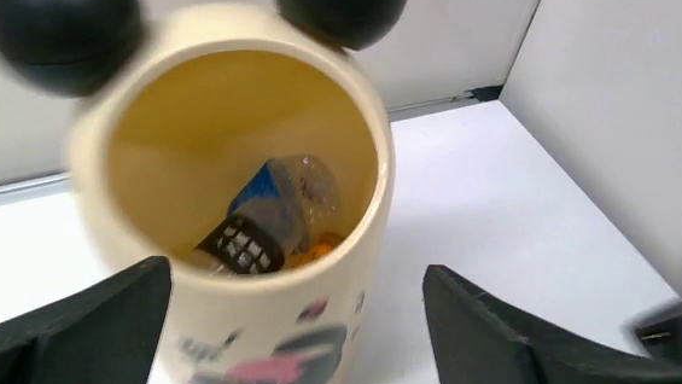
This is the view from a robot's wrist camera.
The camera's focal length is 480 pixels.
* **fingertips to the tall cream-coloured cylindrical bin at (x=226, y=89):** 14.8 centimetres.
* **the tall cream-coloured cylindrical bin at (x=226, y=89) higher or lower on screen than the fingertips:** Higher.
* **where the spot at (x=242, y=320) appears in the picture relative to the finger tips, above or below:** Below.
